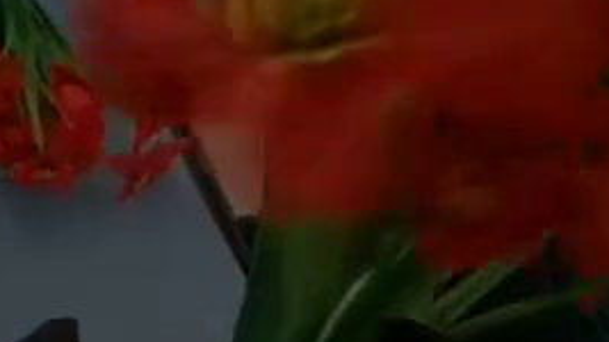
**Question:** Does the camera see point (226,194) from a shorter distance than point (466,21)?
1. No 2. Yes
**Answer:** 1

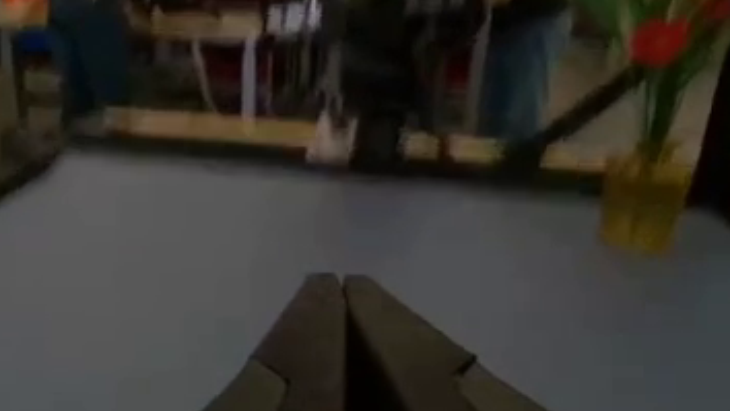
**Question:** Does the camera see point (359,96) from a shorter distance than the yellowish vase near (646,203)?
1. No 2. Yes
**Answer:** 1

